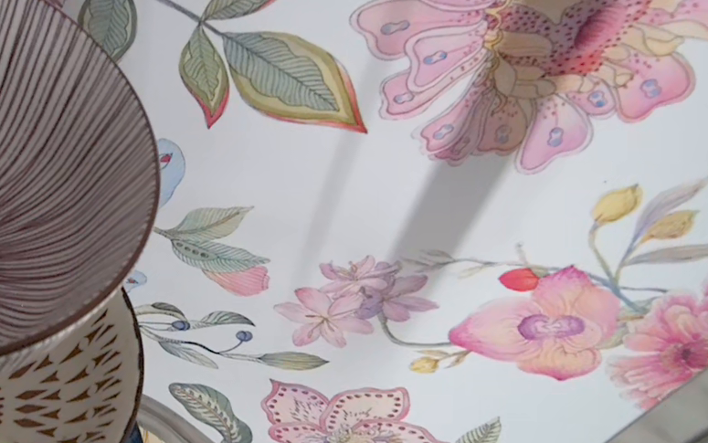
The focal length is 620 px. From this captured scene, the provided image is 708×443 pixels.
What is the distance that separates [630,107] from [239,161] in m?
0.180

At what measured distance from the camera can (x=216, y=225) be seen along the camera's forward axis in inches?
14.91

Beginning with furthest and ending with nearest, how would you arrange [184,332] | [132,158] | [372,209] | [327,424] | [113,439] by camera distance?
[327,424] → [184,332] → [372,209] → [113,439] → [132,158]

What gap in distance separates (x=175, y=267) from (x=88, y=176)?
0.265m

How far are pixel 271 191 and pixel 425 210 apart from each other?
3.36 inches

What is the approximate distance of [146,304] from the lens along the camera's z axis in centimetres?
42.6

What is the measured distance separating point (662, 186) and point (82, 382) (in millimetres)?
305

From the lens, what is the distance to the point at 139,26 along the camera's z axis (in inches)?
11.37

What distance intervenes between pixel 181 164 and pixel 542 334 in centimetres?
25.7

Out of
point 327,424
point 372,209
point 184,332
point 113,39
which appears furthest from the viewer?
point 327,424

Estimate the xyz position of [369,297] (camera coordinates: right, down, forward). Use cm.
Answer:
(0.6, 4.7, 42.6)

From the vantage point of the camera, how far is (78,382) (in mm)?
184

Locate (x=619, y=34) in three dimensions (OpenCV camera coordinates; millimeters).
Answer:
(101, -70, 320)

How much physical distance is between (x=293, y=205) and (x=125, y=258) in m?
0.252

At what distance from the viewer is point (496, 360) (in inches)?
18.55

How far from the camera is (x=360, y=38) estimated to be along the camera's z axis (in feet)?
1.013

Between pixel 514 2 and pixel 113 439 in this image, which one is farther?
pixel 514 2

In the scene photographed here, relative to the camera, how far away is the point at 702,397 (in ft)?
0.926

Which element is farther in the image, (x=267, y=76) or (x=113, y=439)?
(x=267, y=76)

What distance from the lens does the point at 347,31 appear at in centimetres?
30.6

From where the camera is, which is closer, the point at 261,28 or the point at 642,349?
the point at 261,28

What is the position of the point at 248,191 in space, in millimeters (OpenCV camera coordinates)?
(-62, -17, 363)

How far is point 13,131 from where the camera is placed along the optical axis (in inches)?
5.88
